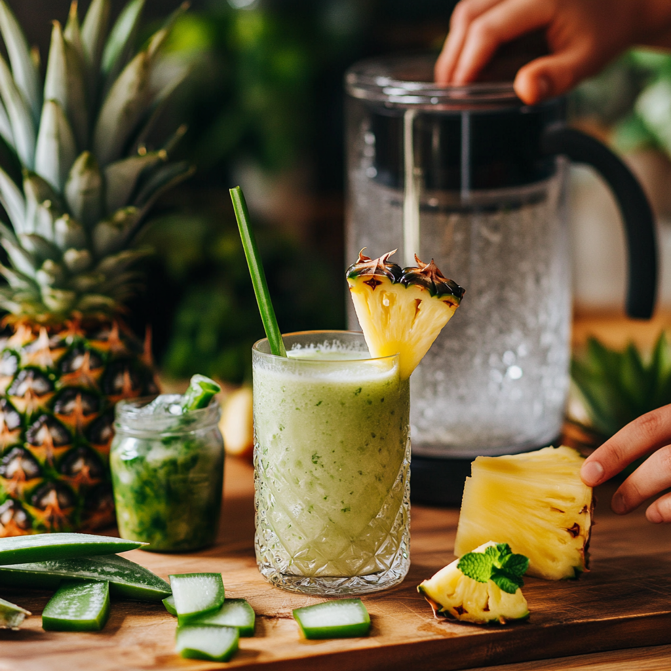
What is the distance between the camera and the blender pitcher located at (x=483, y=244)? about 72.1 cm
How far does the camera sit from pixel (x=295, y=367)? about 59.7 cm
How far off is the tall cut glass located at (x=331, y=466) from whoever took this picture? about 59.7 cm
Find the distance between the pineapple slice located at (x=531, y=509) and the blender pitcher located at (x=483, y=244). about 17.4 cm
Where along the depth axis is the blender lid located at (x=421, y=86), counting from the camera? about 70.1 cm
Depth estimate for the pineapple slice located at (x=531, y=509), please. about 61.3 cm
Need depth of the green straw located at (x=257, y=274) from the camera. about 60.7 cm
Looking at this photo, would you say pixel (x=230, y=427) is nearer to the camera than the aloe vera leaf slice located at (x=333, y=619)? True or false? false
